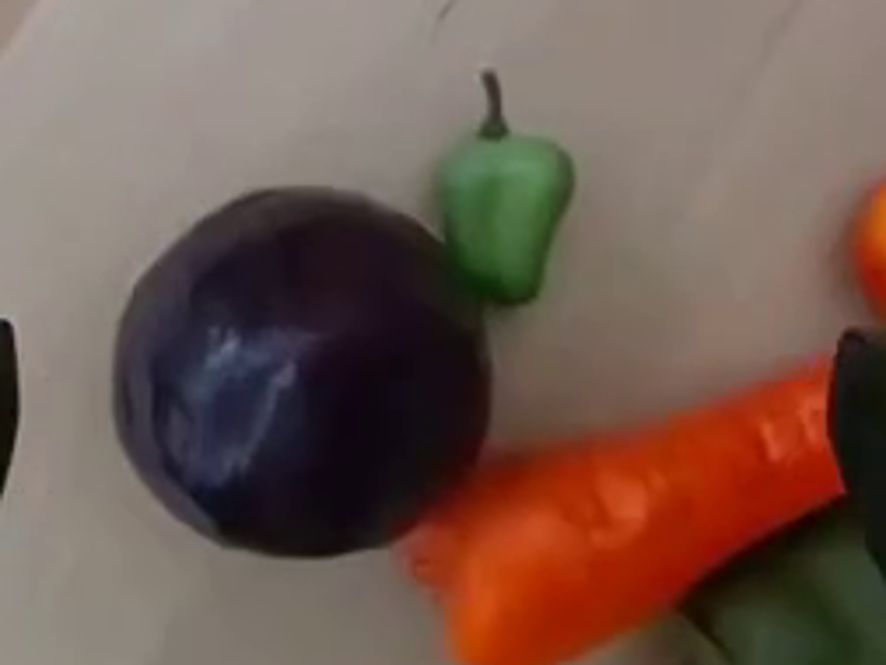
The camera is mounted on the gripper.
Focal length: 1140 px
Query: Is the orange carrot located at (x=646, y=530) to the left or right of the round purple vegetable located at (x=302, y=372) in the image?
Result: right
Query: The orange carrot located at (x=646, y=530) is the target. Which way does the small green pepper located at (x=506, y=208) have to move in the image to reach it, right or left?
Result: right
Query: Does the round purple vegetable located at (x=302, y=372) have a width smaller than 20 cm?
Result: yes
Query: To get the small green pepper located at (x=506, y=208) to the orange carrot located at (x=646, y=530), which way does it have to go in the frame: down or up?
Result: down
Query: which way does the orange carrot located at (x=646, y=530) move in the image to get to the round purple vegetable located at (x=302, y=372), up or down?
Result: up
